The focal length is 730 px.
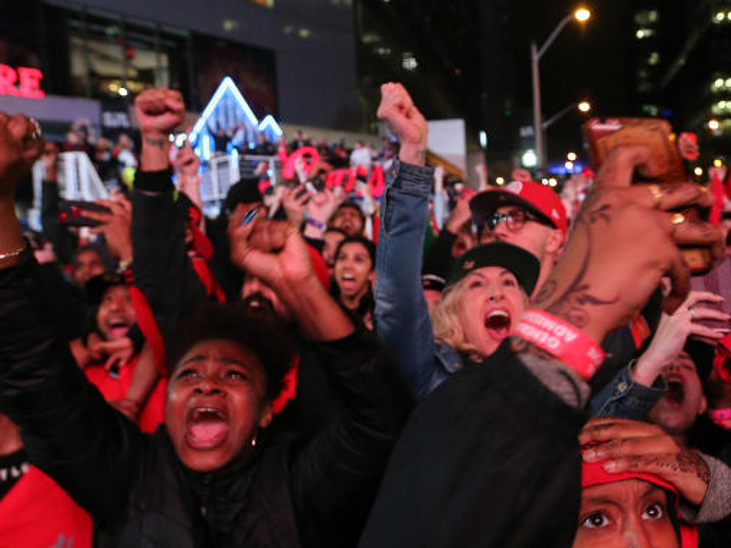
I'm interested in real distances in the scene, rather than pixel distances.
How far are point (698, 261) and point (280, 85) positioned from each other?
109 ft

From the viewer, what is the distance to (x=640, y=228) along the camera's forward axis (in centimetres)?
102

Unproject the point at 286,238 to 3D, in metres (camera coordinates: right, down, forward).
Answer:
(-0.22, -0.10, 2.04)

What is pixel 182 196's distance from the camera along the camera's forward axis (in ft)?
13.2

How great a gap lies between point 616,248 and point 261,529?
1630 millimetres

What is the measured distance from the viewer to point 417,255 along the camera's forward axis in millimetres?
2888

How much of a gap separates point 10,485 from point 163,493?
2.41 feet

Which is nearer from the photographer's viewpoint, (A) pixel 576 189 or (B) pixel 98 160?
(A) pixel 576 189

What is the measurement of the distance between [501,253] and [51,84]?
24021 millimetres

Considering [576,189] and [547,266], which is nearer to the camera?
[547,266]

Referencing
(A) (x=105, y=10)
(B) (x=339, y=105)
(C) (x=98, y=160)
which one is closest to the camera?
(C) (x=98, y=160)

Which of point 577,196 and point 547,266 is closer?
point 547,266

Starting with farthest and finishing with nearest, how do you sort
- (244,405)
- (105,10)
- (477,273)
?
(105,10), (477,273), (244,405)

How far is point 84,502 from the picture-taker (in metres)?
2.22

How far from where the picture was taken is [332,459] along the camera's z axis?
7.30 feet

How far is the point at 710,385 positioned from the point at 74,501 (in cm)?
229

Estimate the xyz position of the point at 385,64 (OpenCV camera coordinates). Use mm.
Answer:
(1341, -13449, 46323)

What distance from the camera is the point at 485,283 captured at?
2.96 m

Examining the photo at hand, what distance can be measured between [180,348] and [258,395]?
40cm

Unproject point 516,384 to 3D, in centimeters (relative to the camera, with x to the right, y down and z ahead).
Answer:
(19, 14, 92)

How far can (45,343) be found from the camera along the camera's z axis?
2.07 metres

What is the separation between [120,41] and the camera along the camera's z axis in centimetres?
2599

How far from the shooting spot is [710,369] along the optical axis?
107 inches
